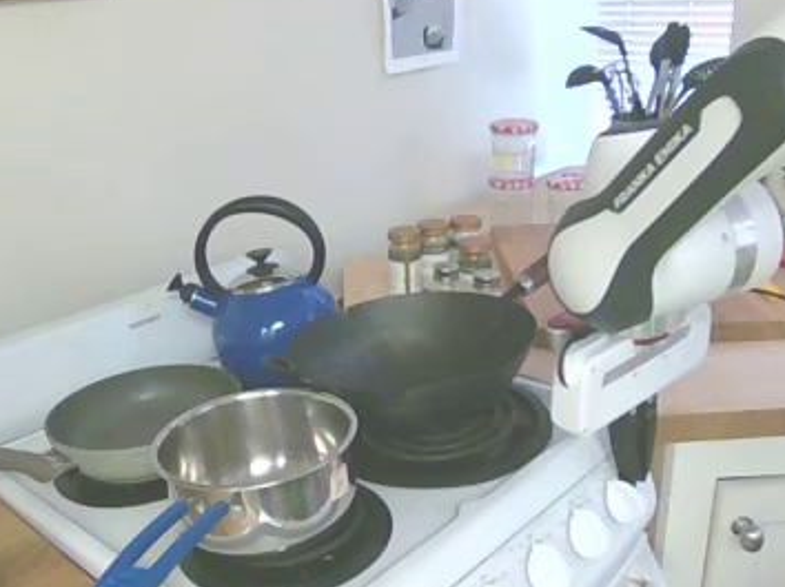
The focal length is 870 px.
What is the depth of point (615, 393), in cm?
76.5
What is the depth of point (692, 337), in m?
0.82
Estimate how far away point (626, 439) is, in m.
0.82
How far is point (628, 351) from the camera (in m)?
0.76
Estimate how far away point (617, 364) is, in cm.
76.2
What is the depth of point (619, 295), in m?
0.61
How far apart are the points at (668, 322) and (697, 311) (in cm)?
7.2
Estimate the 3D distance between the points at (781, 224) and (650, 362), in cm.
19.2
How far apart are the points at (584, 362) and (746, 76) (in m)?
0.30
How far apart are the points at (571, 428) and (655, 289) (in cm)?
19.0
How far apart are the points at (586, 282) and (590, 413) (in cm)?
17.2
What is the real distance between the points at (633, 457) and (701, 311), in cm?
15.1
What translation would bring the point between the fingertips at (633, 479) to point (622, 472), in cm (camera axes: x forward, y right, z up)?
-0.3, -1.2, 0.7
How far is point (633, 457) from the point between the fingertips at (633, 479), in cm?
3.9
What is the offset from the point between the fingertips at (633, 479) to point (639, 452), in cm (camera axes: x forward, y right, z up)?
-2.5, -0.2, 3.0
